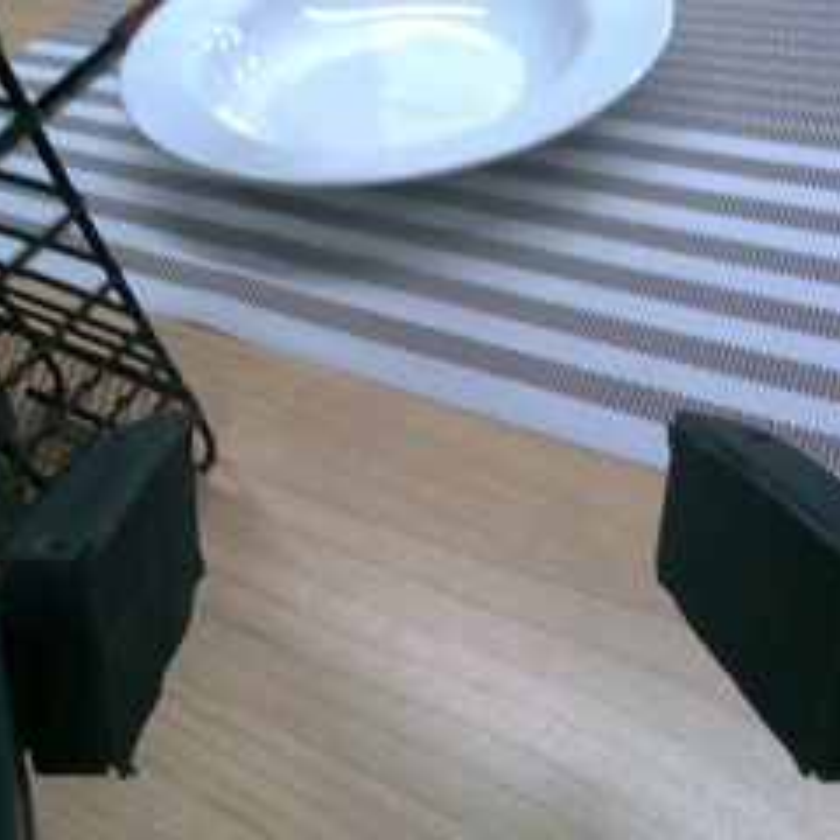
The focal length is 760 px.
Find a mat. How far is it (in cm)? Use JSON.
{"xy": [810, 225], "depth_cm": 24.2}
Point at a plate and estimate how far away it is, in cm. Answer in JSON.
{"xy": [393, 82], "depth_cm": 31.9}
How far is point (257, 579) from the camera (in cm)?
19.7
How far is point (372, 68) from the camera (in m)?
0.329
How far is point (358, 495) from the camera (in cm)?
20.8
